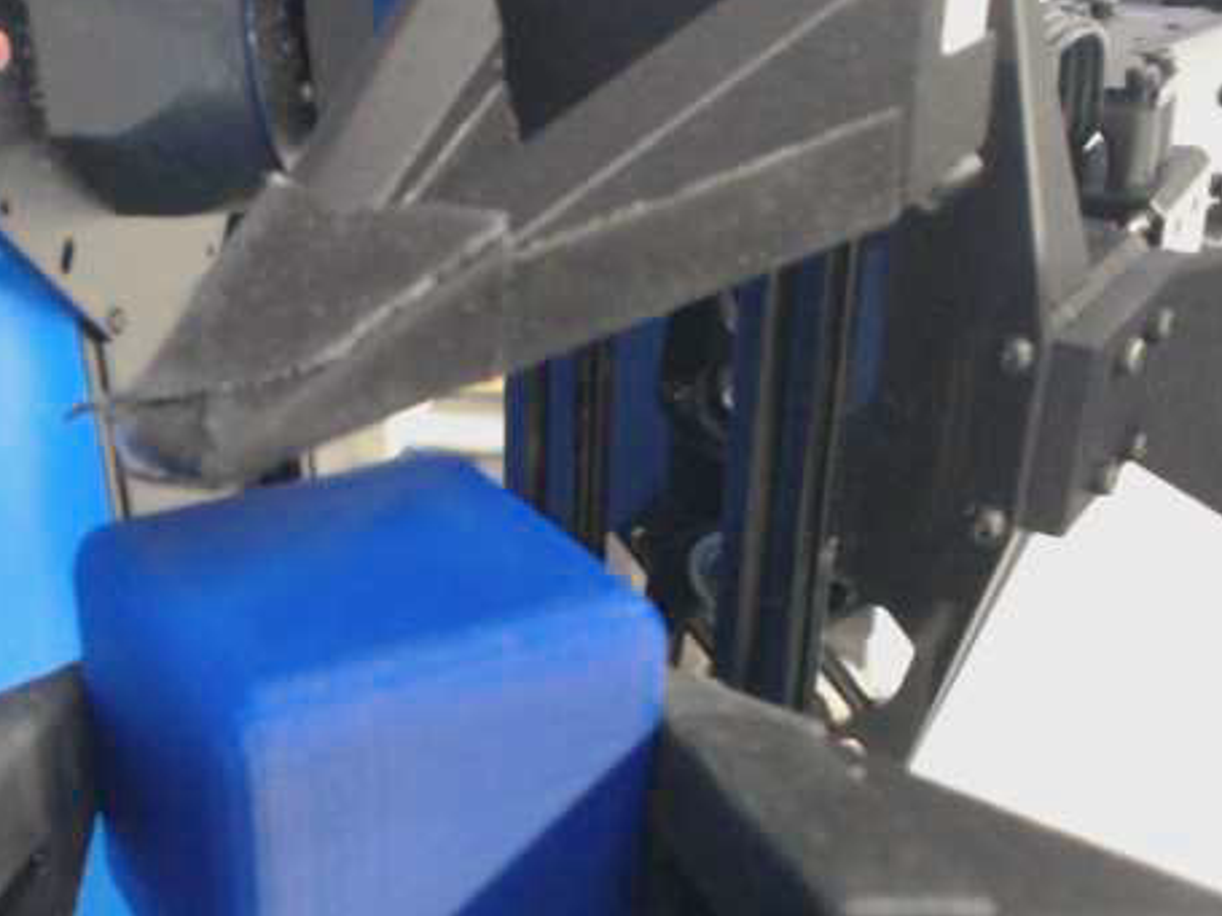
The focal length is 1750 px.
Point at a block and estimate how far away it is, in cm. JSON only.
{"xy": [345, 753], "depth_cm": 12.6}
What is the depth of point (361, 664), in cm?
12.6
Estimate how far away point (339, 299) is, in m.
0.14
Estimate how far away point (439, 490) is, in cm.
15.8
